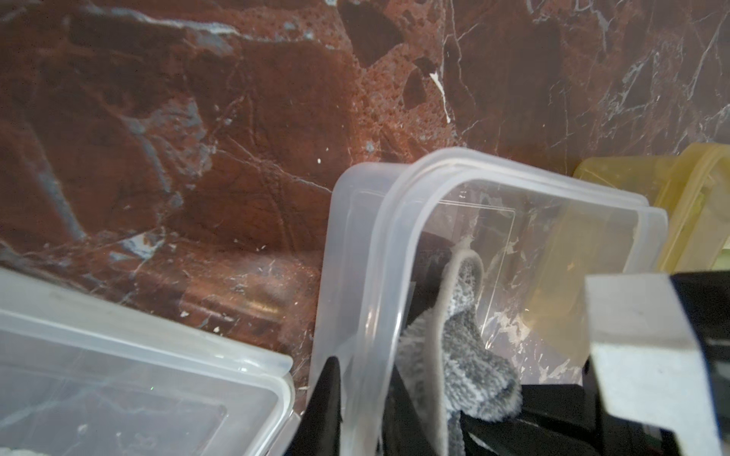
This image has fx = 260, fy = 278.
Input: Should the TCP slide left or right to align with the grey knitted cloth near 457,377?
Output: Right
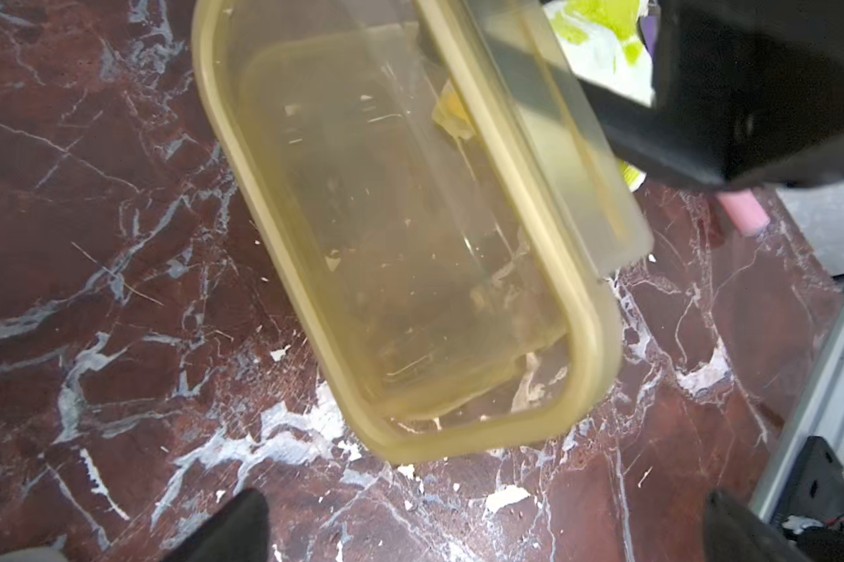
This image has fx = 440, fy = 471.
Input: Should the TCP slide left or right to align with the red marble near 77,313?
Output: Left
